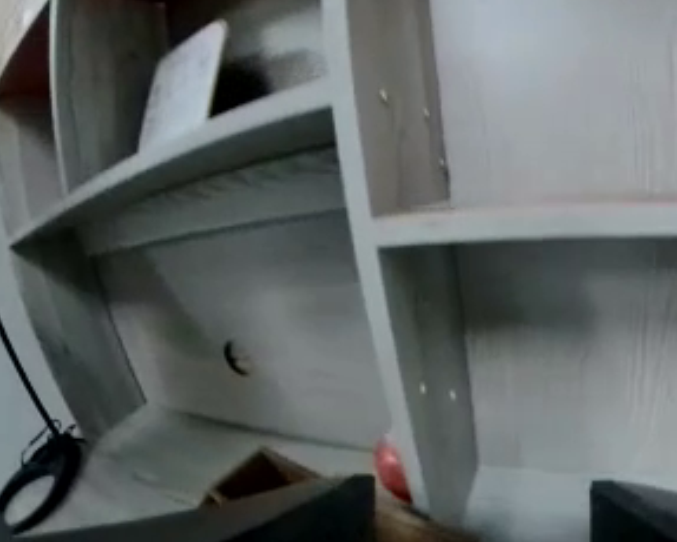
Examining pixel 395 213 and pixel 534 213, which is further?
pixel 395 213

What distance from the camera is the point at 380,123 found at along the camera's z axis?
0.177 meters

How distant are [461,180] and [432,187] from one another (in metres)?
0.045

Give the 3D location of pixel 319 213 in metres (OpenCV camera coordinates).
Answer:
(-0.018, -0.054, 0.348)

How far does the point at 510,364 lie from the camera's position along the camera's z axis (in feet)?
0.935

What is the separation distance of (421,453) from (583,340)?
0.171 meters

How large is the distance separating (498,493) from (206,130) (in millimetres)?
385

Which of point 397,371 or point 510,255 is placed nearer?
point 397,371

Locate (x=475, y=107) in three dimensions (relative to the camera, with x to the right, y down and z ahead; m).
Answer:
(0.096, -0.129, 0.248)

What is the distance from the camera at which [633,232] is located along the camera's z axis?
105 mm

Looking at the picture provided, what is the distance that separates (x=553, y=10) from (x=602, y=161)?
120 millimetres

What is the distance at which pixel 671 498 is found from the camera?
0.042 meters

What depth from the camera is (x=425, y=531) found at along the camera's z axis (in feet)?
0.552

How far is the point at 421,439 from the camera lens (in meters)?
0.201

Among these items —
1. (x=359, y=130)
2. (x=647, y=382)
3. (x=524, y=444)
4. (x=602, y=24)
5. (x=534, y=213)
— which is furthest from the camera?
(x=524, y=444)

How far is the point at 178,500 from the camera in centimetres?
40.5

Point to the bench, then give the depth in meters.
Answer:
(171, 441), 0.536 meters

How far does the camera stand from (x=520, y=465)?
304mm
